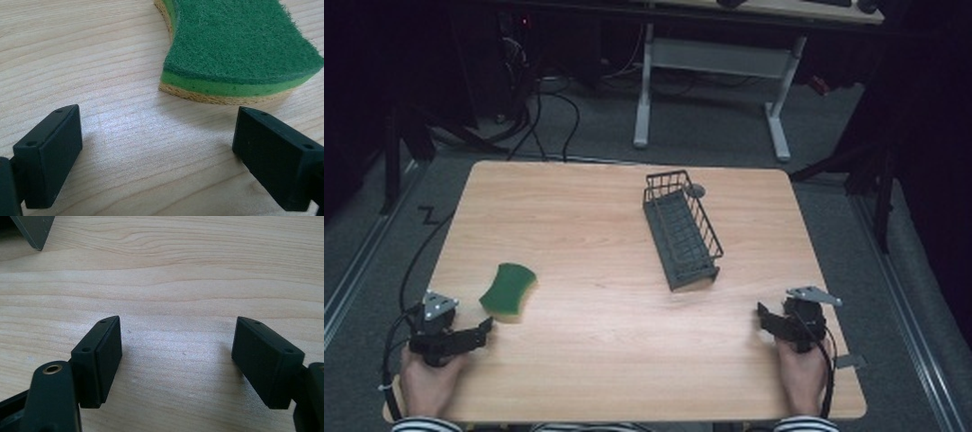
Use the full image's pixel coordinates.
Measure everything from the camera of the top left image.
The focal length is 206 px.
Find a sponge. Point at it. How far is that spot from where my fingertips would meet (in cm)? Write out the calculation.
Where the fingertips would meet: pixel (155, 119), depth ≈ 11.4 cm
Sponge: pixel (236, 44), depth ≈ 10.0 cm
Ahead = object depth - fingertip depth = 10.0 - 11.4 = -1.4 cm
Right of the fingertips ≈ 3.8 cm
Down from the fingertips ≈ -3.8 cm
Total distance = sqrt(ahead^2 + right^2 + down^2) = sqrt((-1.4)^2 + 3.8^2 + (-3.8)^2) = 5.6 cm
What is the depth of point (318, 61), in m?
0.096
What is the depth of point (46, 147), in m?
0.063
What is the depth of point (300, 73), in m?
0.095
